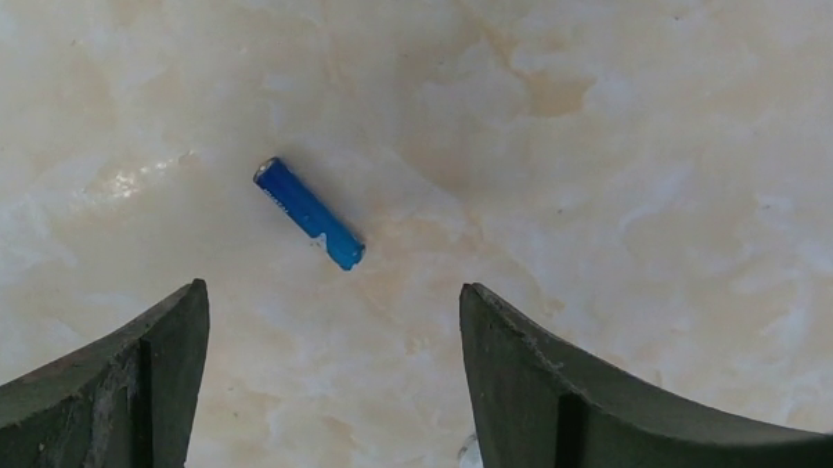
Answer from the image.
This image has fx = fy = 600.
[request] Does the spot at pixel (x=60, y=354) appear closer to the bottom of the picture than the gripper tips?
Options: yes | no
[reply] yes
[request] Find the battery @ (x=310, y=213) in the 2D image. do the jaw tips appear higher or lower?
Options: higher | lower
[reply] lower
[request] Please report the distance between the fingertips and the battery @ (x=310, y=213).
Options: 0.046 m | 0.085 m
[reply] 0.046 m
